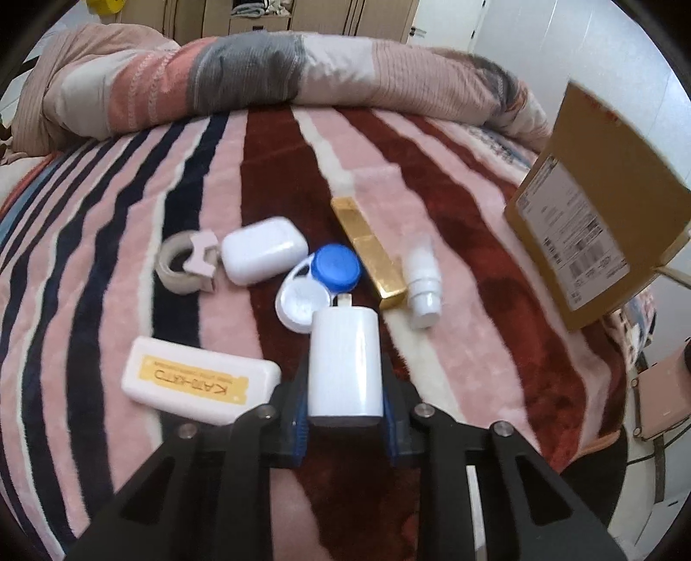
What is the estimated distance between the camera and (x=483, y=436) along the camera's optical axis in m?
0.068

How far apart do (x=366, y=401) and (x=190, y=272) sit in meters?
0.117

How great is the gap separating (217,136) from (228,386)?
0.328 m

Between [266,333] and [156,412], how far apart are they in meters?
0.077

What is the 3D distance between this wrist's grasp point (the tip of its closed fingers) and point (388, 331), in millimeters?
36

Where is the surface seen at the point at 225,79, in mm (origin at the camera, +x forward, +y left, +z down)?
(288, 191, -340)

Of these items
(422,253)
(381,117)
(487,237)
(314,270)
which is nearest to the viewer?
(314,270)

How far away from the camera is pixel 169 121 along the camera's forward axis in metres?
0.315

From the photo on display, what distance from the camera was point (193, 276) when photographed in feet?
0.445

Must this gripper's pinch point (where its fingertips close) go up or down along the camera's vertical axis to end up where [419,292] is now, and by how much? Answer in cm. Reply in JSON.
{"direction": "up", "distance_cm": 3.5}

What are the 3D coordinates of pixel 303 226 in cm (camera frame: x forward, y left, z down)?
(18.7, 3.0, -4.8)

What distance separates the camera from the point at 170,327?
0.128 meters

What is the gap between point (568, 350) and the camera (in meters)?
0.167

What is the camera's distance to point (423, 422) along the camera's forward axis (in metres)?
0.073

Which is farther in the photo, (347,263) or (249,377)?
(347,263)

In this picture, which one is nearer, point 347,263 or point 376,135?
point 347,263

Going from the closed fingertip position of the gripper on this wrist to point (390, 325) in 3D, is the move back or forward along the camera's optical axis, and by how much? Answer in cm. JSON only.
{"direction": "forward", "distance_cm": 2.4}

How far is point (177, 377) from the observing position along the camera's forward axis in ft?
0.336

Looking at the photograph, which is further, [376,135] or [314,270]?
[376,135]

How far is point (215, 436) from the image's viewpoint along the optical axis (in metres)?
0.068

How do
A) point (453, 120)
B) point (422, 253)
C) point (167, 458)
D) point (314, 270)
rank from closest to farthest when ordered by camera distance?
point (167, 458) → point (314, 270) → point (422, 253) → point (453, 120)

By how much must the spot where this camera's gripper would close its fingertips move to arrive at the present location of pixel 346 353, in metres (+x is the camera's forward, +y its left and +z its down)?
(-0.031, -0.001, -0.011)

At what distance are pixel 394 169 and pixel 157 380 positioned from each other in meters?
0.261

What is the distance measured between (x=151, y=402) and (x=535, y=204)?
33.4cm

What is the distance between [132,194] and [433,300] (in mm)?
278

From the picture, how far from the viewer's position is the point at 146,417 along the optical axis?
0.320 ft

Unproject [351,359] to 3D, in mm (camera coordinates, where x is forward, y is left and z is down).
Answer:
(98, -2, 25)
